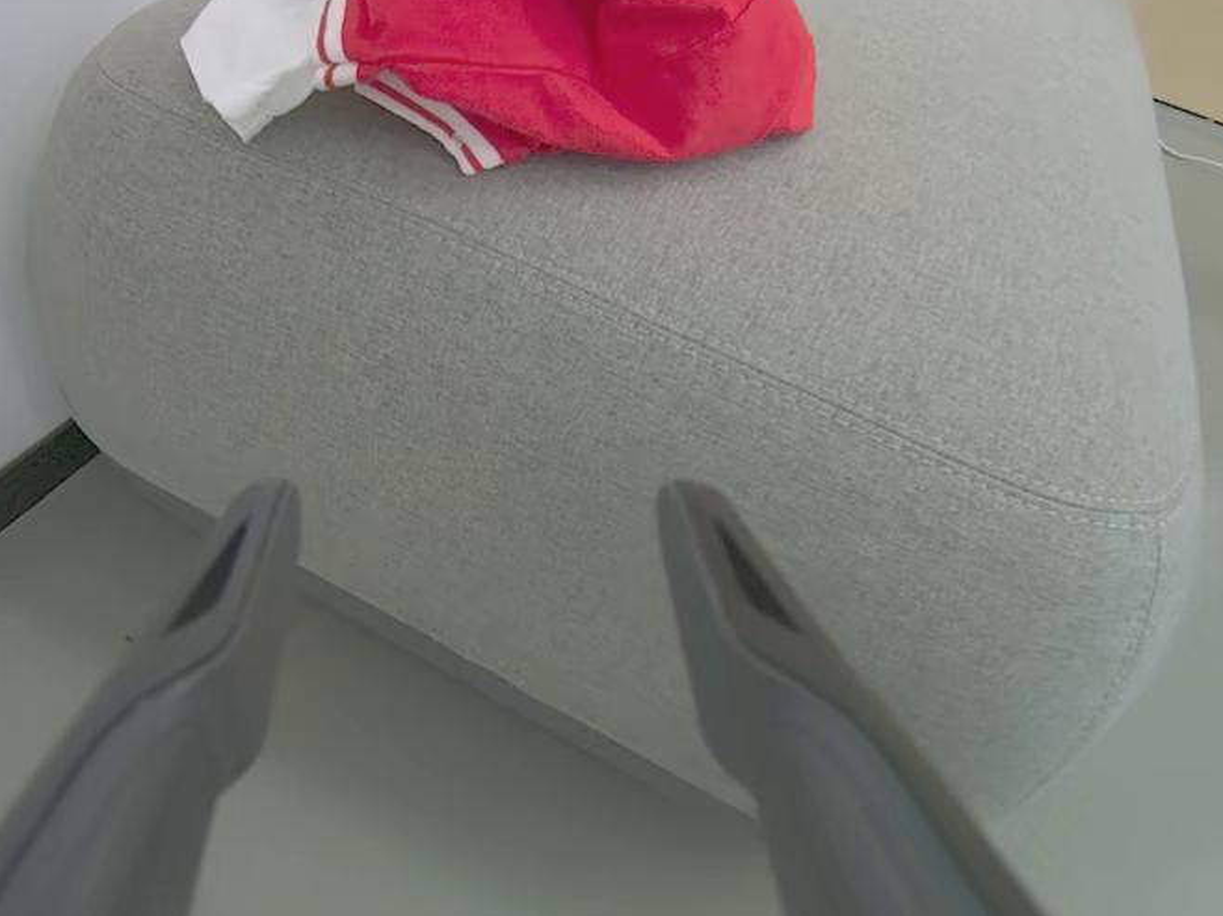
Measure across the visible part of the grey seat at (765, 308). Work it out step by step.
True size ≈ 53.3 cm
Edge pixels: (35, 270), (1186, 330)
Size in the image = √((1186 − 35)² + (330 − 270)²) = 1153 px
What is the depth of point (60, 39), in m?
0.471
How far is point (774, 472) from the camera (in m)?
0.332
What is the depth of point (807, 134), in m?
0.394
